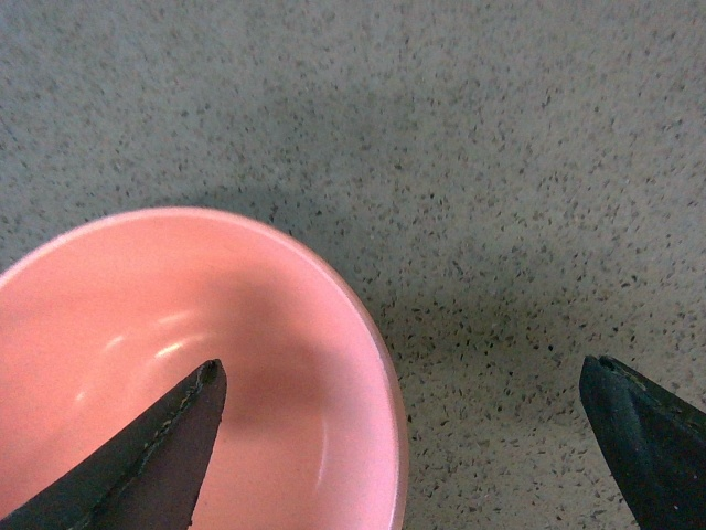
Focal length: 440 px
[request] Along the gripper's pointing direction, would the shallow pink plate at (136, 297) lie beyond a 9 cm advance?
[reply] No.
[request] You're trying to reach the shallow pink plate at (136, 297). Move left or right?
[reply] left
